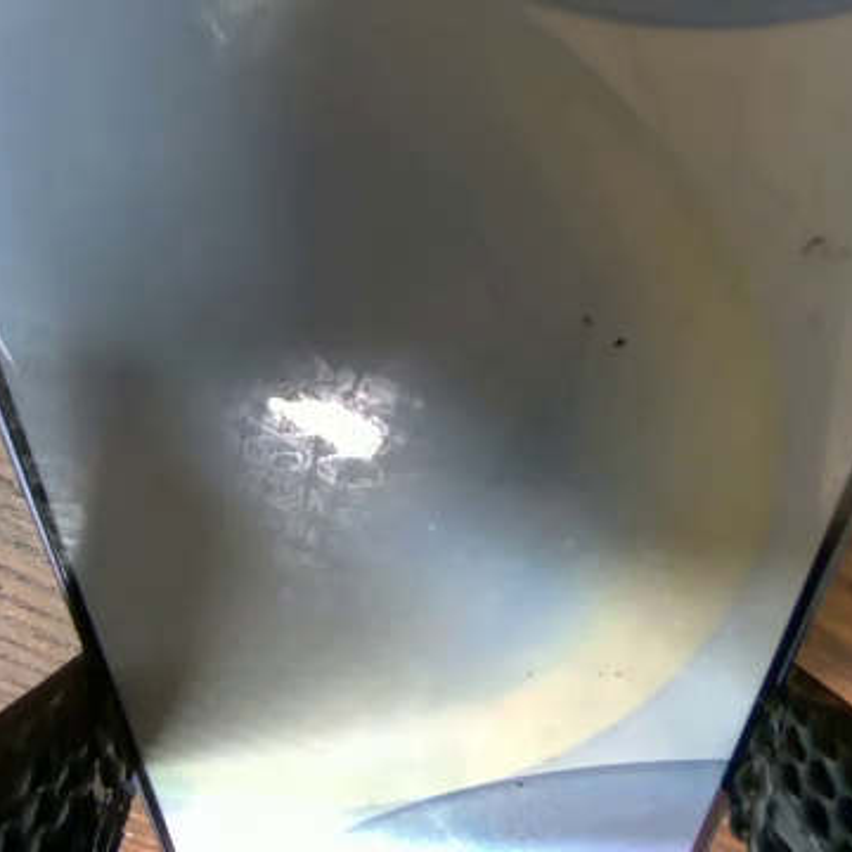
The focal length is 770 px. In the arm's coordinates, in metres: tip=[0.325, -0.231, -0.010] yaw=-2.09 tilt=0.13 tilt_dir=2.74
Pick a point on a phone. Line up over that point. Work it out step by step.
Phone: pixel (455, 282)
Where the gripper would land: (441, 699)
Error right in the picture ≈ 0.001 m
Error up in the picture ≈ 0.057 m
Picture right, in the arm's axes = (cos(yaw), sin(yaw)) = (cos(-2.09), sin(-2.09)) = (-0.496, -0.868)
Picture up, in the arm's axes = (-sin(yaw), cos(yaw)) = (0.868, -0.496)
Move = error right · picture right + error up · picture up = 0.001 · (-0.496, -0.868) + 0.057 · (0.868, -0.496) = (0.049, -0.029) m
Target = tip + move = (0.325, -0.231) + (0.049, -0.029) = (0.374, -0.260) m
Length of the move = √(0.049² + (-0.029)²) = 0.057 m
Lined up already (within 0.02 m)? 0.057 ≥ 0.02, so no
